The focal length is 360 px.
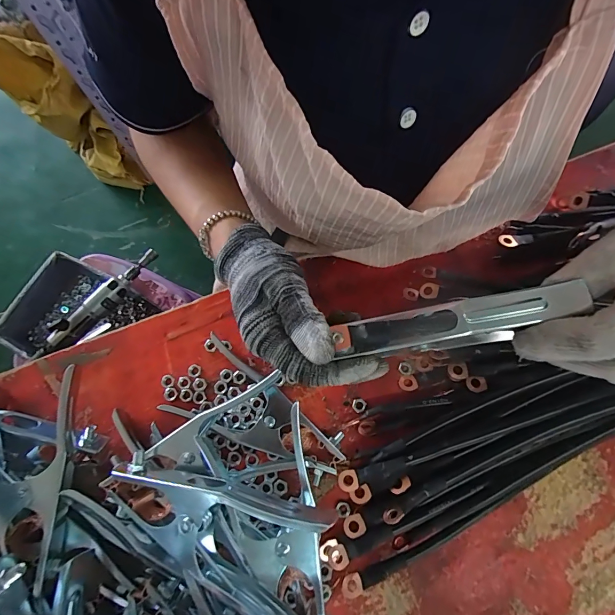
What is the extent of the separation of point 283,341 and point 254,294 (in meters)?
0.035

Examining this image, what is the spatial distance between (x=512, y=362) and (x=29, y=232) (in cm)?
147.6

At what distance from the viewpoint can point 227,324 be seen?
0.362 metres

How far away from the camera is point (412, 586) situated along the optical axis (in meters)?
0.291

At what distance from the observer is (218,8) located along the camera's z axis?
181 millimetres

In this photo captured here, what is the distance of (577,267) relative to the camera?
0.218m

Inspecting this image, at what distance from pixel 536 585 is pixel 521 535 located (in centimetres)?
3.5

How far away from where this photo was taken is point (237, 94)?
0.749 feet

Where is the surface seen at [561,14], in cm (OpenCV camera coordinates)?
(11.8, -13.6, 16.8)

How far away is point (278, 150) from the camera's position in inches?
8.37

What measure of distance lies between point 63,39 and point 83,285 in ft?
1.889

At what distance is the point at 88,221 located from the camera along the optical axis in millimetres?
1247

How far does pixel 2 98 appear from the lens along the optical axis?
1418mm

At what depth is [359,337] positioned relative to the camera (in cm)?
21.4

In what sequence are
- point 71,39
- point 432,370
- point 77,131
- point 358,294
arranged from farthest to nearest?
point 77,131 → point 71,39 → point 358,294 → point 432,370

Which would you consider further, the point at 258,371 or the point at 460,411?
the point at 258,371

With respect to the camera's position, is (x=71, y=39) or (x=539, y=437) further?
(x=71, y=39)

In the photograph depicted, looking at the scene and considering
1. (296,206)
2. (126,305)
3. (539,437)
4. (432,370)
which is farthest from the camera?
(126,305)

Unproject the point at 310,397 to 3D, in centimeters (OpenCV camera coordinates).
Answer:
(0.3, 8.4, 33.8)

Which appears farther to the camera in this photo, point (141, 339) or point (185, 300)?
point (185, 300)

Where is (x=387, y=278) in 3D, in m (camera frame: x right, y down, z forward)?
(0.083, -0.030, 0.377)

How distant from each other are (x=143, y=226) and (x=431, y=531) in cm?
125.3

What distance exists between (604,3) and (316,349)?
20.5 cm
